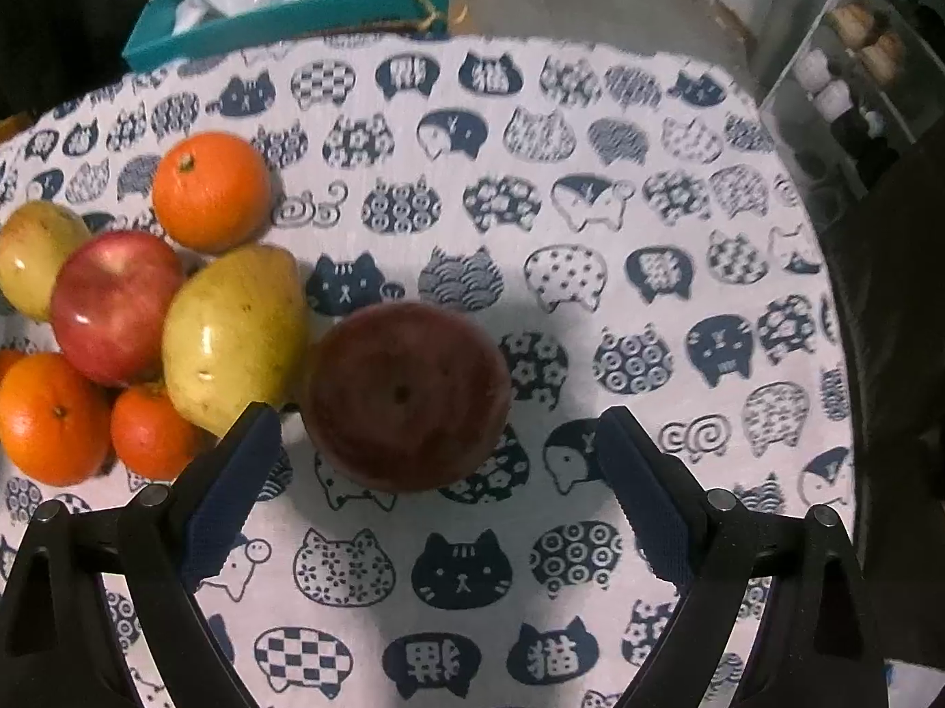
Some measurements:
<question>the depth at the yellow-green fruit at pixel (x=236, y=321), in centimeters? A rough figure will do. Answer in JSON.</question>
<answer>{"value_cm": 13}</answer>
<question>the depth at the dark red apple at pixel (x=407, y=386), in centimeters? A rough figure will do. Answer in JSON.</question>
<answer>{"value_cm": 13}</answer>
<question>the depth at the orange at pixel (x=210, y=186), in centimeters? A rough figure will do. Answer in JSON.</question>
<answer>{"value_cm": 17}</answer>
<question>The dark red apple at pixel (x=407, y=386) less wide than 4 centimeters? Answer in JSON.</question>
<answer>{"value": false}</answer>
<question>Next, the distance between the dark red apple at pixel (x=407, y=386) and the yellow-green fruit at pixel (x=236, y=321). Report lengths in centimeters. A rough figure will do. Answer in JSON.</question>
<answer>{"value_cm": 6}</answer>
